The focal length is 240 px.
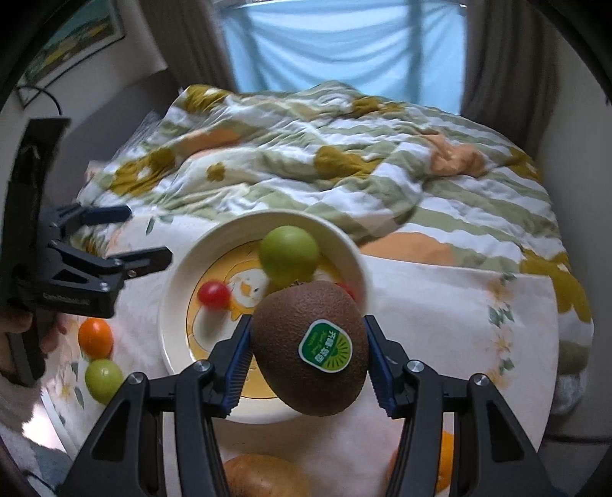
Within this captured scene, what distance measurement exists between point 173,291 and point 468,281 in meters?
0.311

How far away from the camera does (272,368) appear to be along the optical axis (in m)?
0.087

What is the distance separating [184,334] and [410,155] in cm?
60.1

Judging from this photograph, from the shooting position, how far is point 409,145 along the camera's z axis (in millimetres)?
538

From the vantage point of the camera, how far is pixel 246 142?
0.730m

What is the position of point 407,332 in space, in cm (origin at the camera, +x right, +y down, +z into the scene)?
(8.9, 6.3, 18.7)

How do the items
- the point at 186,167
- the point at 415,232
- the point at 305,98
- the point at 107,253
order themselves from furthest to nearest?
1. the point at 305,98
2. the point at 186,167
3. the point at 415,232
4. the point at 107,253

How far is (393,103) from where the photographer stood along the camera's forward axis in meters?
0.798

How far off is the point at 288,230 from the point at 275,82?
1.431m

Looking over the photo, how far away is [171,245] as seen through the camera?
28.7cm

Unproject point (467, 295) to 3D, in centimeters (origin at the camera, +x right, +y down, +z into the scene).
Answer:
(16.5, 3.5, 19.8)

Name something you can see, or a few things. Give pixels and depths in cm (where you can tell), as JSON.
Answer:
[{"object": "brown kiwi", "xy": [310, 348], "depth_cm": 8.2}, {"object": "brown fruit", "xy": [264, 477]}, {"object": "small green fruit", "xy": [103, 378]}, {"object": "orange fruit", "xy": [95, 337]}]

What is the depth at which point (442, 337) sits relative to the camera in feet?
0.585

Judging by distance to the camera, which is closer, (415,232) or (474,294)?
(474,294)

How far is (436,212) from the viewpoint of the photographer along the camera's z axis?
1.607 ft

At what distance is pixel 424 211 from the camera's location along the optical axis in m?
0.495

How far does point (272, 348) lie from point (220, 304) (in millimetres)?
141

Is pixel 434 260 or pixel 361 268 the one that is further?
pixel 434 260
